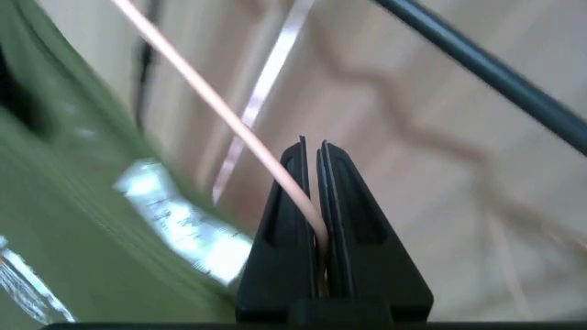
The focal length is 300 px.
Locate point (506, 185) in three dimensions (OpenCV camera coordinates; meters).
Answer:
(0.324, 0.031, 0.448)

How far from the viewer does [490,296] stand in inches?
22.46

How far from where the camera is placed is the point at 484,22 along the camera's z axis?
35.9cm

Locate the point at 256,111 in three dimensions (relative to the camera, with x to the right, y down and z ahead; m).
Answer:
(-0.079, -0.116, 0.639)

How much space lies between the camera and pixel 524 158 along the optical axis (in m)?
0.417

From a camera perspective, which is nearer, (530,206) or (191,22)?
(530,206)

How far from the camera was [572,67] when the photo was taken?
34.2cm

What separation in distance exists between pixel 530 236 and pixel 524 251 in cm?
3.4

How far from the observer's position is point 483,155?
0.443 m

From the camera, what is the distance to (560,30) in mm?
330

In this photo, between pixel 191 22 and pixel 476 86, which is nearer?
pixel 476 86

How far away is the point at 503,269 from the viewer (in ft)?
1.725

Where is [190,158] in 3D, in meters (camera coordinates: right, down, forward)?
(-0.296, -0.021, 0.856)

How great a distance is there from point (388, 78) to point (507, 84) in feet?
0.732

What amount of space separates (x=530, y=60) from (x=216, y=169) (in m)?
0.681

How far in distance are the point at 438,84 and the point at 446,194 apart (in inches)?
7.63

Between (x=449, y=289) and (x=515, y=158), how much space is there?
1.066 feet

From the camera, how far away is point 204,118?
748 millimetres

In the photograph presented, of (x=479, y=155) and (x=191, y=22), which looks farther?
(x=191, y=22)

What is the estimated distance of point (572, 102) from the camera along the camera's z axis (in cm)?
35.7

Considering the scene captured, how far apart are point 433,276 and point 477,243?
5.06 inches
